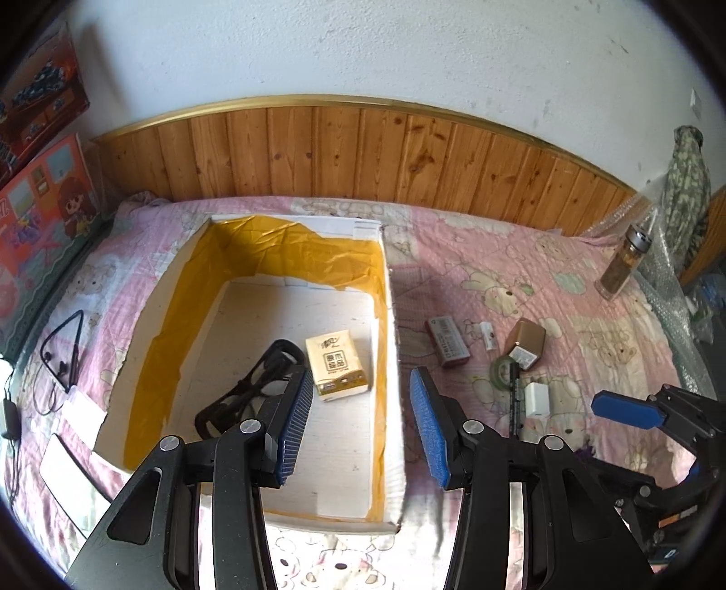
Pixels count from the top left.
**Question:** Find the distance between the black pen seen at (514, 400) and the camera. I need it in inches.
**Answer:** Roughly 11.2 in.

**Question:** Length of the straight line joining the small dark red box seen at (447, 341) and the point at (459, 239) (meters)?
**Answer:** About 0.266 m apart.

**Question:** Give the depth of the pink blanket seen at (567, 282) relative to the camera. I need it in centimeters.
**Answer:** It's about 47.7 cm away.

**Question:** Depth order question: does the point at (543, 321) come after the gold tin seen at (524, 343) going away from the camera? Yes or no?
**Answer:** Yes.

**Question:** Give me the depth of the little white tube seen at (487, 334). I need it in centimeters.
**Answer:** 36.1 cm.

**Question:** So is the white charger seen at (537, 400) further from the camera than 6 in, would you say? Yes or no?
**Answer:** Yes.

